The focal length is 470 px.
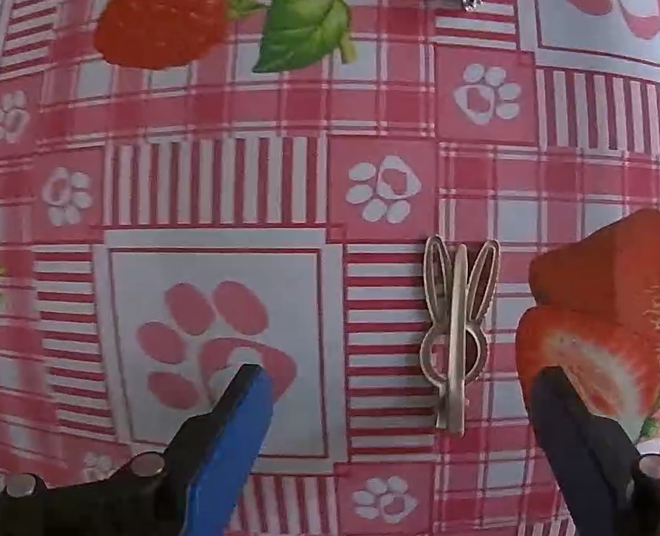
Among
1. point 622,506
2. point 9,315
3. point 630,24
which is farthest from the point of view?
point 9,315

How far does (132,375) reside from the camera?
0.136 m

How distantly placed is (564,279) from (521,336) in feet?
0.069

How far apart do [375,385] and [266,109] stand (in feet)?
0.274

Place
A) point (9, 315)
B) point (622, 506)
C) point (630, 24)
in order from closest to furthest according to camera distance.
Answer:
point (622, 506) < point (630, 24) < point (9, 315)

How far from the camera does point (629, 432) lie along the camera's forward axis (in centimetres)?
12.6

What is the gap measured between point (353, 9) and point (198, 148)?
2.35 inches

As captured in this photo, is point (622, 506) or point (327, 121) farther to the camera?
point (327, 121)

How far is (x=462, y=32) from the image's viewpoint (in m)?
0.119

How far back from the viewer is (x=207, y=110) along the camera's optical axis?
0.412 ft

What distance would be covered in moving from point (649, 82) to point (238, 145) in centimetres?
13.0

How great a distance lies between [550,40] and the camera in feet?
0.384

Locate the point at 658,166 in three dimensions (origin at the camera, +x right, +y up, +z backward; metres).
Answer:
(0.102, 0.032, -0.118)

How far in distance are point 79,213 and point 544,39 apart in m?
0.152

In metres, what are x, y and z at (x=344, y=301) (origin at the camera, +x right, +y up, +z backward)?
(0.004, -0.009, -0.129)

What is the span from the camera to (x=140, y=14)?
12.4cm

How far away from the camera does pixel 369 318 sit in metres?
0.129

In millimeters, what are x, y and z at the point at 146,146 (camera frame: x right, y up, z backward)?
(-55, 35, -128)

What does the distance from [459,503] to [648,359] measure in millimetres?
78

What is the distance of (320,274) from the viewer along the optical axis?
12.8 centimetres

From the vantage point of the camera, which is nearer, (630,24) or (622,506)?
(622,506)

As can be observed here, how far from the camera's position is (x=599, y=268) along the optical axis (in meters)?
0.122

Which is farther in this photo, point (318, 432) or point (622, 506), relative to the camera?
point (318, 432)
